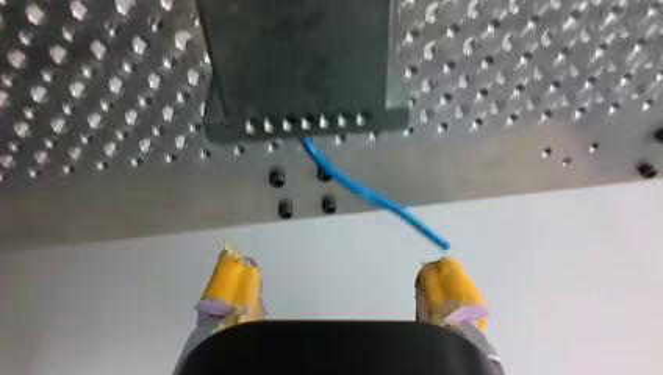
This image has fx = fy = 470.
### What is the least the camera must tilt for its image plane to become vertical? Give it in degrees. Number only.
46

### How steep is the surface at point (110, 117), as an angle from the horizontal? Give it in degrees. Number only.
2

